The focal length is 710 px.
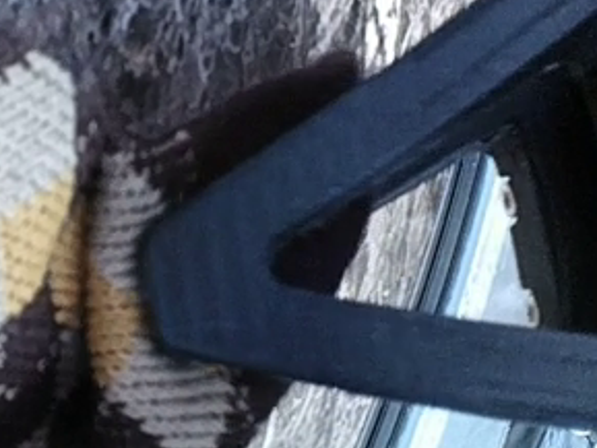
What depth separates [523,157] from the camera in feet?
0.357

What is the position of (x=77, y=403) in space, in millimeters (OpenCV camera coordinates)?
(-26, 22, 81)

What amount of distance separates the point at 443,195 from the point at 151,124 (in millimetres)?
169

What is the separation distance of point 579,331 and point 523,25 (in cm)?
5.4

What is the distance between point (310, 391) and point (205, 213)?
111mm

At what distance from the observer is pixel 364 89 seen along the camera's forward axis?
0.258 feet

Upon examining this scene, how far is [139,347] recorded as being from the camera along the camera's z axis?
78mm

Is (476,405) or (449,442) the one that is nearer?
(476,405)

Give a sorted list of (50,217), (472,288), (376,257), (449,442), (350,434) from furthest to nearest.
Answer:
(449,442)
(472,288)
(350,434)
(376,257)
(50,217)

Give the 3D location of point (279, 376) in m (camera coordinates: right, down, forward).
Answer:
(-0.002, 0.017, 0.077)

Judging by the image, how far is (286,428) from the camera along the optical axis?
0.171 meters

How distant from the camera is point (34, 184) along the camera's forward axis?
6.5cm

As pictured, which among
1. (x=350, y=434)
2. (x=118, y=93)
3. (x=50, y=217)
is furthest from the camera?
(x=350, y=434)

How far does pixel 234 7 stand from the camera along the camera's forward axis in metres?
0.112

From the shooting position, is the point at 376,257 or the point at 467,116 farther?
the point at 376,257

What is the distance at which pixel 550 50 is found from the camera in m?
0.076

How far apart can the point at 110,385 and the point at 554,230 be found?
71 mm

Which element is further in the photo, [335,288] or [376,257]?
[376,257]

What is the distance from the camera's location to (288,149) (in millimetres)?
78

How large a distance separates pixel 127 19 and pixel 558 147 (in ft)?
0.222

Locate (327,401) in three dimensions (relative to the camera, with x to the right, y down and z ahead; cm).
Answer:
(0.9, 4.9, 19.2)

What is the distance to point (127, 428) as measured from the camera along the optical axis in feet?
0.248

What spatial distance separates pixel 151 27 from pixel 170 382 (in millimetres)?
49
